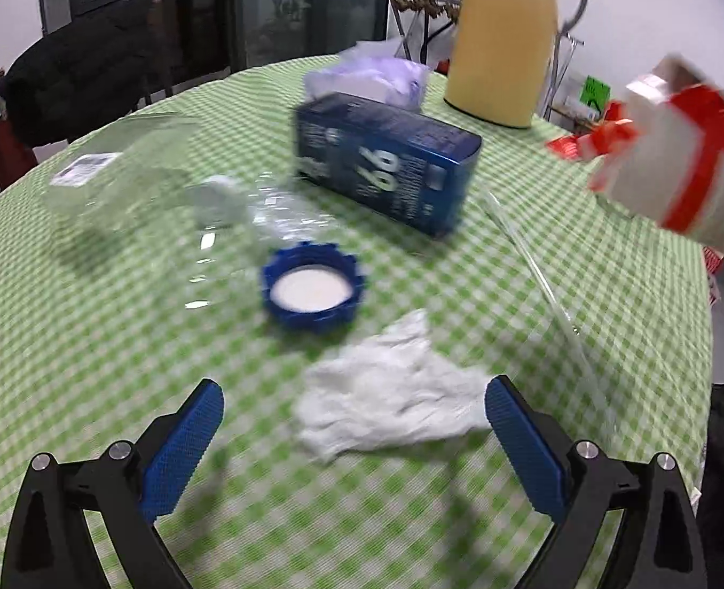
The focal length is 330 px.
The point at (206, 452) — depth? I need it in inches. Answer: 4.7 inches
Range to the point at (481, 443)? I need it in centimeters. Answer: 13.3 centimeters
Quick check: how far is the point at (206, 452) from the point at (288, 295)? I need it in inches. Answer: 3.4 inches
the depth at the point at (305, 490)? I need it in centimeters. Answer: 11.6 centimeters
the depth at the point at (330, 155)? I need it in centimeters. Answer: 21.1 centimeters
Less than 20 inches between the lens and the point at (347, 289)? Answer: yes
